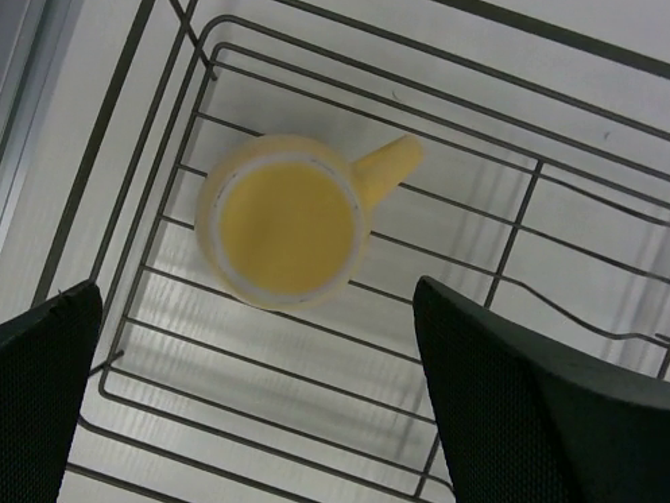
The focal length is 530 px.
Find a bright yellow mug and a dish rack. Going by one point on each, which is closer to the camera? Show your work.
Bright yellow mug: pixel (285, 208), depth ≈ 19.1 cm
Dish rack: pixel (275, 428), depth ≈ 31.3 cm
Depths: 19.1 < 31.3
Answer: bright yellow mug
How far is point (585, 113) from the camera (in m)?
0.310
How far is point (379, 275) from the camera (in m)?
0.311
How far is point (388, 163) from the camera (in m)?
0.224
